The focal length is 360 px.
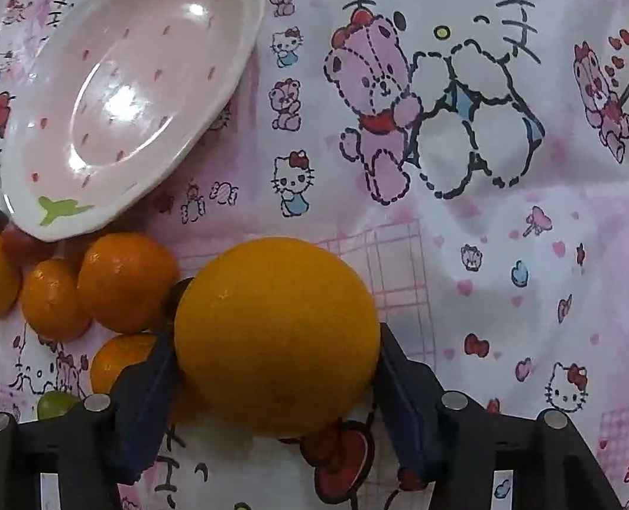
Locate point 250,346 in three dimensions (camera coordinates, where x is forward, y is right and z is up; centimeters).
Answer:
(8.9, -1.6, -2.3)

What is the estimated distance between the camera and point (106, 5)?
0.591 feet

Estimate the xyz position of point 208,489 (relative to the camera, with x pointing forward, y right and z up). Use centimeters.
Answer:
(12.4, -4.1, -9.8)

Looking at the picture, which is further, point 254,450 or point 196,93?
point 196,93

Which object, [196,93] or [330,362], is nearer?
[330,362]

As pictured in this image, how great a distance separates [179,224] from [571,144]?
167 mm

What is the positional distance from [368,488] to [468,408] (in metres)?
0.053

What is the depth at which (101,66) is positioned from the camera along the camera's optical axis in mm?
190

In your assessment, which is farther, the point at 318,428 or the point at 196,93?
the point at 196,93

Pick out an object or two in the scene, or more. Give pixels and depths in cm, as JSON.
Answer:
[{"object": "pink plate", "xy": [232, 0], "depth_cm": 15.1}]

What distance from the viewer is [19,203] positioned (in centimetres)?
15.7

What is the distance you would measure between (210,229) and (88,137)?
0.378 ft

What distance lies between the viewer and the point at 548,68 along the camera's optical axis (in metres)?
0.108

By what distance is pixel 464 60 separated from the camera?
0.121m

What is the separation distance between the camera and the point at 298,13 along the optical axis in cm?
14.8

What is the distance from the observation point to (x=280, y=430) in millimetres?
99

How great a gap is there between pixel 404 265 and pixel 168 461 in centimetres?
13.0

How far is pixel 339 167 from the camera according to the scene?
0.133 m
